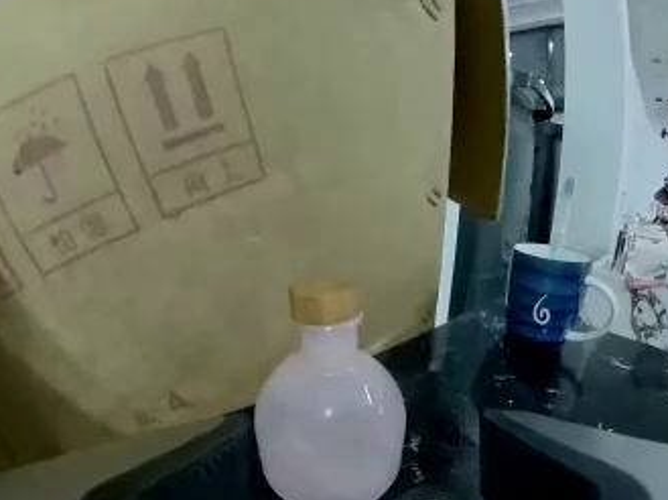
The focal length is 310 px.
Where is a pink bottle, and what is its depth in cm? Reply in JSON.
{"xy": [327, 431], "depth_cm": 11.8}
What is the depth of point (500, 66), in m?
0.201
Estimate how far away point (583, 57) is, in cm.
93.1
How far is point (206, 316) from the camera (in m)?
0.149
